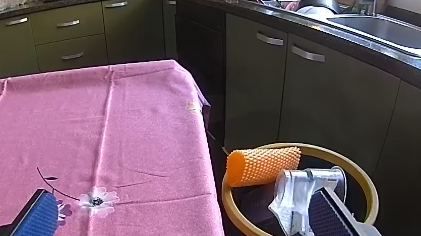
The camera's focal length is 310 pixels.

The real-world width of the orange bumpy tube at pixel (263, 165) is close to 5.6 cm.
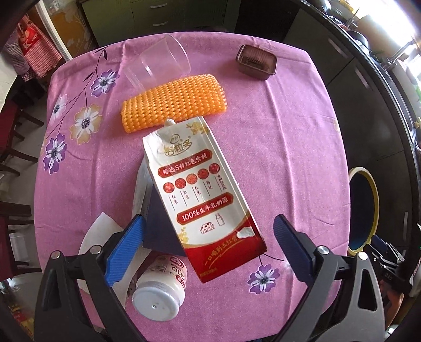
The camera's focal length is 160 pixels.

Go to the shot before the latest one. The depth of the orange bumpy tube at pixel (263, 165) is 43.9 cm.
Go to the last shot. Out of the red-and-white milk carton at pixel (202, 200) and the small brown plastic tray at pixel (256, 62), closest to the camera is the red-and-white milk carton.
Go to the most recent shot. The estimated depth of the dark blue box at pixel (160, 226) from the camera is 13.2 cm.
